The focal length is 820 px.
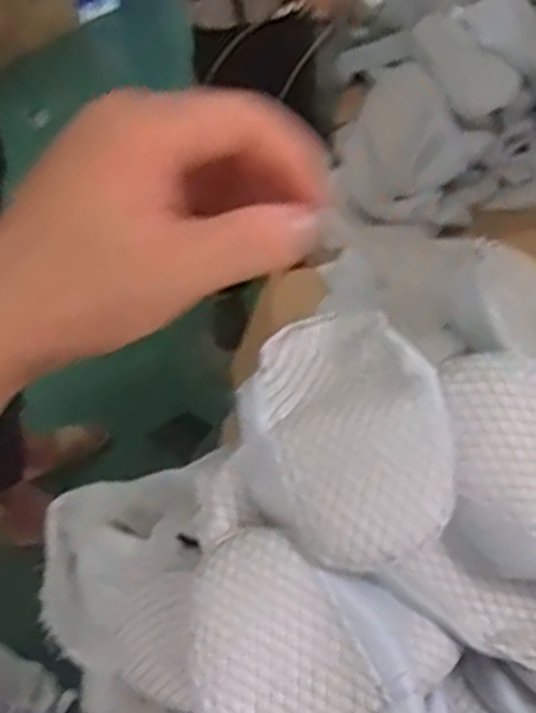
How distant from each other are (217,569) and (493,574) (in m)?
0.262

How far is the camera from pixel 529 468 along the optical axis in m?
0.718

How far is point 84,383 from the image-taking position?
2174 millimetres

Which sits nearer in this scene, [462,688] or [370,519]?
[370,519]

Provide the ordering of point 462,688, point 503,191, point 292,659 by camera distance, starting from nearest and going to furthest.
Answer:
point 292,659
point 462,688
point 503,191

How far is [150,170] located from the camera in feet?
0.914

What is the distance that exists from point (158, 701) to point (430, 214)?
112.5 cm

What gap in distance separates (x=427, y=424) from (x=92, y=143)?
0.520 meters

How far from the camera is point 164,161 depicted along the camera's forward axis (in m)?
0.280

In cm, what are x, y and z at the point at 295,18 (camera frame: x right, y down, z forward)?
(8.0, -80.2, 220.5)

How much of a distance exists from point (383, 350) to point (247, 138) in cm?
56.8

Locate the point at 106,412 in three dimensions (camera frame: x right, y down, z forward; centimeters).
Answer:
(-42.2, 16.2, 225.3)

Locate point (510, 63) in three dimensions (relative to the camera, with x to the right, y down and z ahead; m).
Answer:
(0.462, -0.537, 1.634)

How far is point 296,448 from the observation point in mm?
768

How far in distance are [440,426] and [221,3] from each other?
1.826 m

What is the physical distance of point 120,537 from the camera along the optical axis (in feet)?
5.149

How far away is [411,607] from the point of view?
75.0cm

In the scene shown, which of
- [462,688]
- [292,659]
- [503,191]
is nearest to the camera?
[292,659]

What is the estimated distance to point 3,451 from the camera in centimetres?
177.3

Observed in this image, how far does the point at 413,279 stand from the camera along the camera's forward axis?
1269 mm

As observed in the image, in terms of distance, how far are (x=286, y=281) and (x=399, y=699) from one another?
92.5 cm
